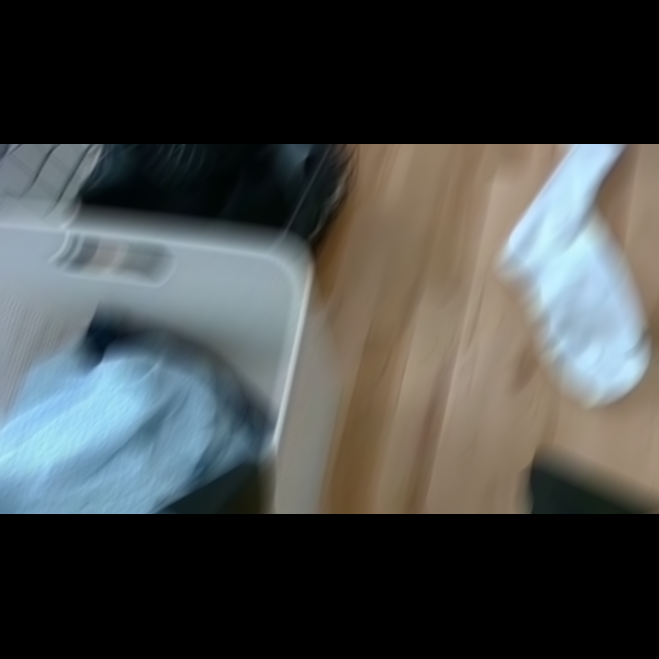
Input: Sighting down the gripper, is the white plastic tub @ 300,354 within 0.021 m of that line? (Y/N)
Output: N
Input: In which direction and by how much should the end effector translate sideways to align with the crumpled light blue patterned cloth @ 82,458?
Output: To line the gripper up with the crumpled light blue patterned cloth @ 82,458, it needs to move 0.164 m left.
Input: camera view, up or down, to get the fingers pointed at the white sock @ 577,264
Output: In this camera frame, the fingers aim at the white sock @ 577,264 once they move up.
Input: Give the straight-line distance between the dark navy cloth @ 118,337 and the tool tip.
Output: Distance from the claw tips to the dark navy cloth @ 118,337 is estimated at 0.369 m.
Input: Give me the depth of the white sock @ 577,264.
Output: Measured from the camera, the white sock @ 577,264 is 0.449 m away.
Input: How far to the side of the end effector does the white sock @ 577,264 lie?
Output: The sideways correction needed to align the end effector with the white sock @ 577,264 is 0.196 m right.
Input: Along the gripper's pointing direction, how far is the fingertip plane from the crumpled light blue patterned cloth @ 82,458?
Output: To be level with the crumpled light blue patterned cloth @ 82,458, the gripper must still advance 0.148 m.
